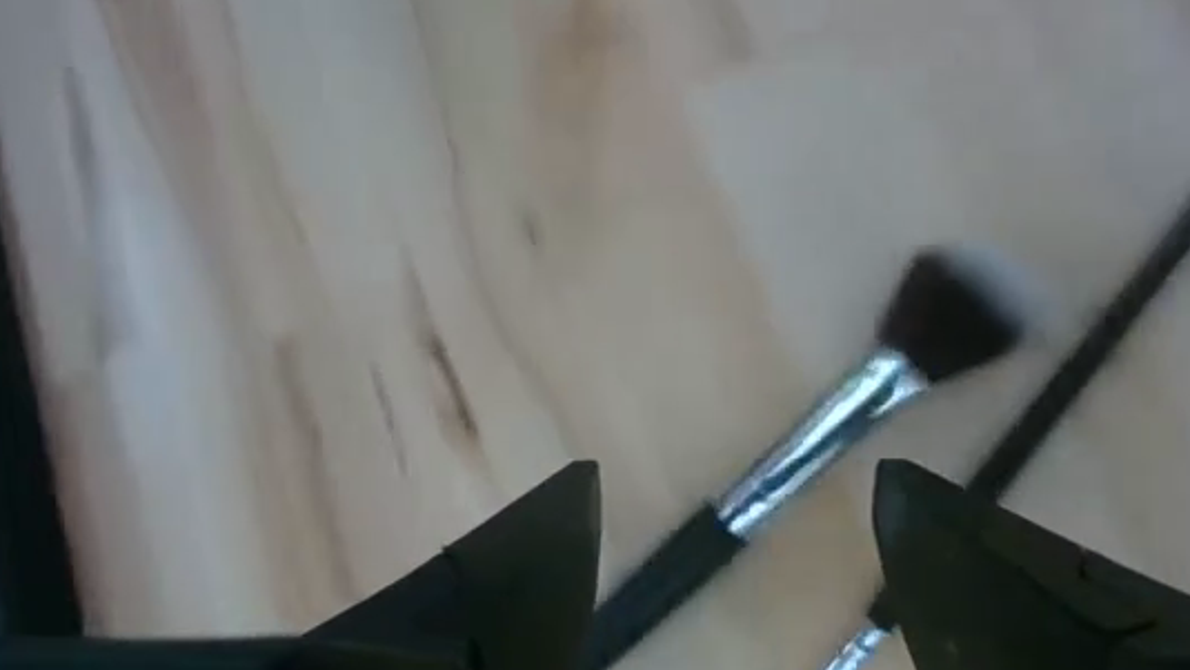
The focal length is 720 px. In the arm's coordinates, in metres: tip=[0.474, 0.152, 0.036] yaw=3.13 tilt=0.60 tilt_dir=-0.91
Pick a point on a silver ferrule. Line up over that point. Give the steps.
Silver ferrule: pixel (884, 383)
Going straight down, the gripper lands at: (807, 482)
Error right in the picture: about 0.016 m
Error up in the picture: about 0.018 m
Picture right, in the arm's axes = (cos(yaw), sin(yaw)) = (cos(3.13), sin(3.13)) = (-1.000, 0.012)
Picture up, in the arm's axes = (-sin(yaw), cos(yaw)) = (-0.012, -1.000)
Move = error right * picture right + error up * picture up = 0.016 * (-1.000, 0.012) + 0.018 * (-0.012, -1.000) = (-0.016, -0.018) m
Goal = tip + move = (0.474, 0.152) + (-0.016, -0.018) = (0.458, 0.134) m
Distance to move = sqrt((-0.016)^2 + (-0.018)^2) = 0.024 m
Lined up before the move (within 0.02 m)? 0.024 >= 0.02, so no
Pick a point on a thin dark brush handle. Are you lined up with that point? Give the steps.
Thin dark brush handle: pixel (701, 546)
Going straight down, the gripper lands at: (807, 482)
Error right in the picture: about -0.021 m
Error up in the picture: about -0.013 m
Picture right, in the arm's axes = (cos(yaw), sin(yaw)) = (cos(3.13), sin(3.13)) = (-1.000, 0.012)
Picture up, in the arm's axes = (-sin(yaw), cos(yaw)) = (-0.012, -1.000)
Move = error right * picture right + error up * picture up = -0.021 * (-1.000, 0.012) + (-0.013) * (-0.012, -1.000) = (0.021, 0.013) m
Goal = tip + move = (0.474, 0.152) + (0.021, 0.013) = (0.495, 0.165) m
Distance to move = sqrt(0.021^2 + 0.013^2) = 0.025 m
Lined up (within 0.02 m)? 0.025 >= 0.02, so no
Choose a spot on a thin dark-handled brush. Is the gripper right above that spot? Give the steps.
Thin dark-handled brush: pixel (1046, 408)
Going straight down, the gripper lands at: (807, 482)
Error right in the picture: about 0.044 m
Error up in the picture: about 0.014 m
Picture right, in the arm's axes = (cos(yaw), sin(yaw)) = (cos(3.13), sin(3.13)) = (-1.000, 0.012)
Picture up, in the arm's axes = (-sin(yaw), cos(yaw)) = (-0.012, -1.000)
Move = error right * picture right + error up * picture up = 0.044 * (-1.000, 0.012) + 0.014 * (-0.012, -1.000) = (-0.044, -0.013) m
Goal = tip + move = (0.474, 0.152) + (-0.044, -0.013) = (0.430, 0.139) m
Distance to move = sqrt((-0.044)^2 + (-0.013)^2) = 0.046 m
Lined up (within 0.02 m)? 0.046 >= 0.02, so no
